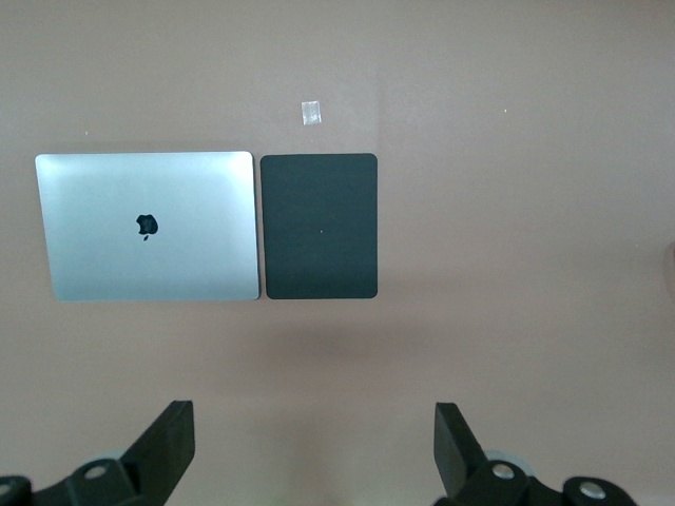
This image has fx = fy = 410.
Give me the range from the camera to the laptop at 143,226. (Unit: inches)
22.9 in
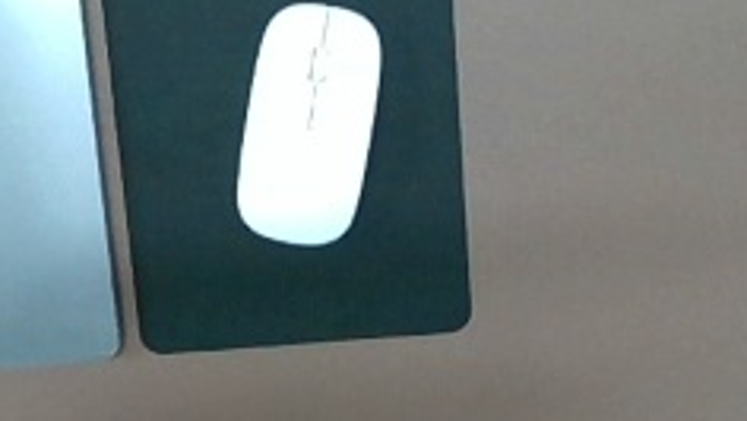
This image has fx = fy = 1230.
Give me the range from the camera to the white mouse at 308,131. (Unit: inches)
22.9 in
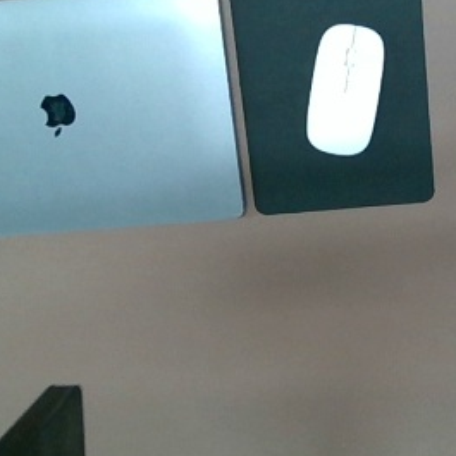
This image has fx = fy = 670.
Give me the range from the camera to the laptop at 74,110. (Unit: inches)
23.4 in
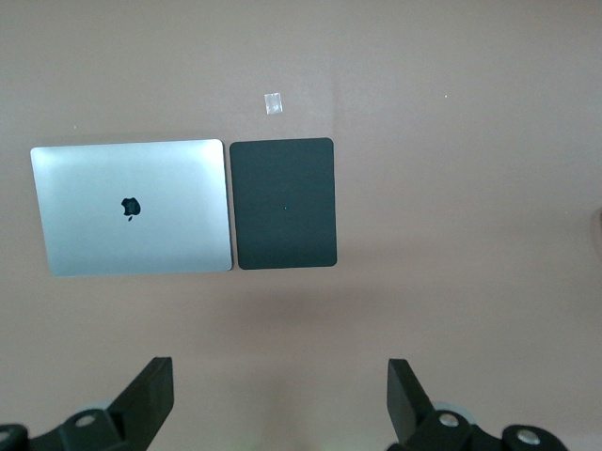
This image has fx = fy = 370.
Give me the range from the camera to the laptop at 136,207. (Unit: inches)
23.1 in
